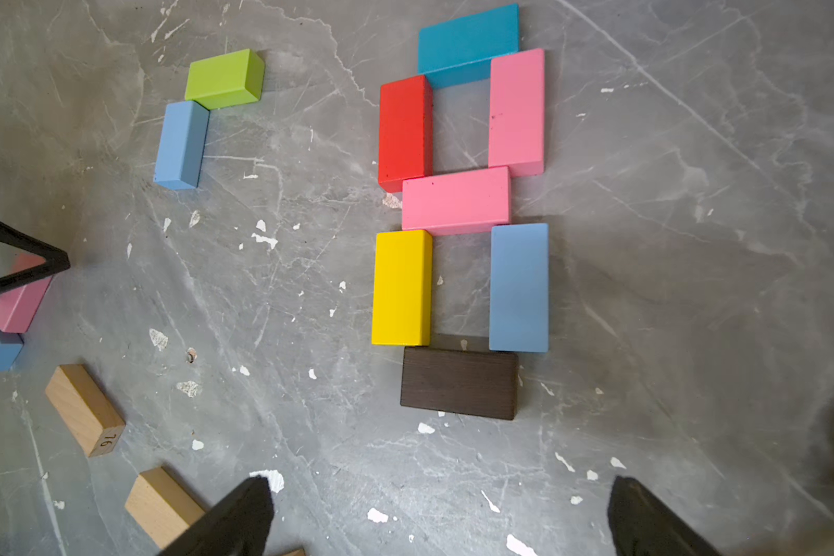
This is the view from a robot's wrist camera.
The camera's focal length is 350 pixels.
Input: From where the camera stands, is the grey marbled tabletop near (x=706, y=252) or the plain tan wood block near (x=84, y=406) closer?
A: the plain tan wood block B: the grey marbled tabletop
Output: B: the grey marbled tabletop
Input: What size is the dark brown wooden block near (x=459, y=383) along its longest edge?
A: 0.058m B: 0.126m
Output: A: 0.058m
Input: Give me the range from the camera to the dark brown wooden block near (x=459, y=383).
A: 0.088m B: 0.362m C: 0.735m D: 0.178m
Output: D: 0.178m
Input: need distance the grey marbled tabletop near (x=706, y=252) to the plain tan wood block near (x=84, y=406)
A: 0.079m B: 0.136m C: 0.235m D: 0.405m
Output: D: 0.405m
